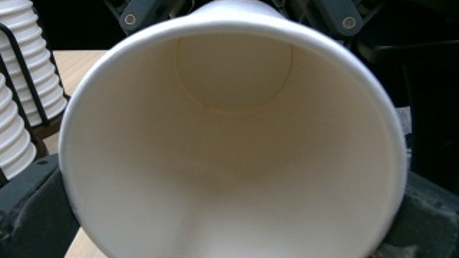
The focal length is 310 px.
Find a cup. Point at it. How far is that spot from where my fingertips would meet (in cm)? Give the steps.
Where the fingertips would meet: pixel (209, 164), depth ≈ 11.4 cm
Cup: pixel (230, 165), depth ≈ 11.8 cm
Ahead = object depth − fingertip depth = 11.8 − 11.4 = 0.4 cm
Right of the fingertips ≈ 0.8 cm
Down from the fingertips ≈ 0.1 cm
Distance = √(ahead² + right² + down²) = √(0.4² + 0.8² + 0.1²) = 0.9 cm
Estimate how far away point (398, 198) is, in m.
0.068
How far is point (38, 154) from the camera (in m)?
0.305
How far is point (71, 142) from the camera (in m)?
0.074
